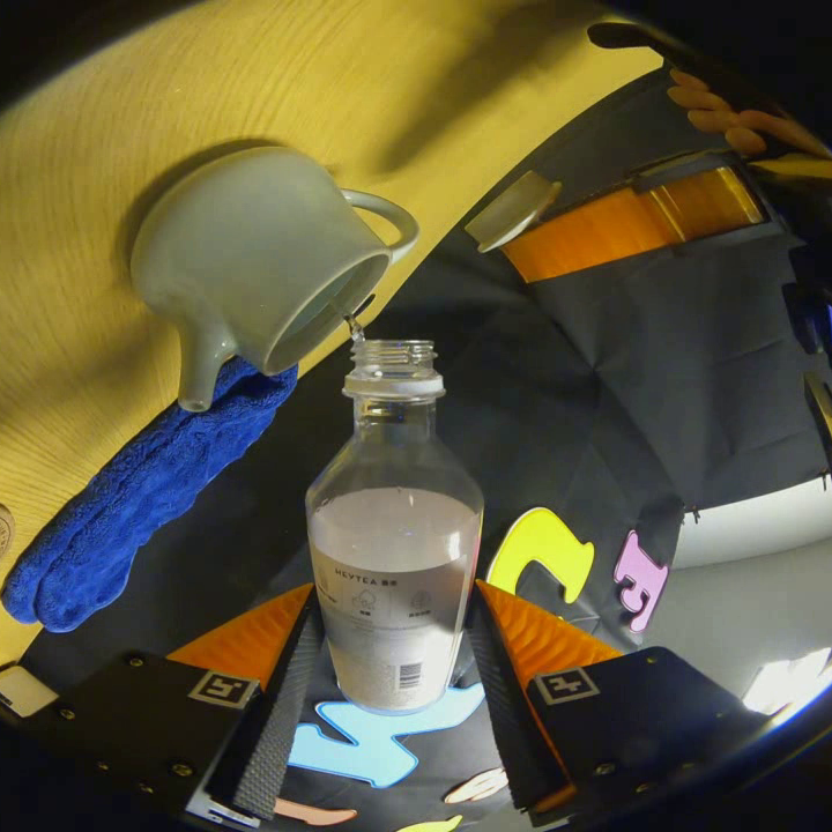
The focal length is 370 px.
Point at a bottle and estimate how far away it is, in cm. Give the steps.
Pixel: (392, 495)
Edges: (309, 526), (480, 526)
Size in the image = 480 - 309 = 171 px
Actual size ≈ 5.2 cm
Distance = focal length × actual size / size in the image = 370 × 5.2 / 171 = 11.3 cm
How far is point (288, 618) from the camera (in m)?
0.106
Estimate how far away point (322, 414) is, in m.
0.617
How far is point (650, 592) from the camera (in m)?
0.824
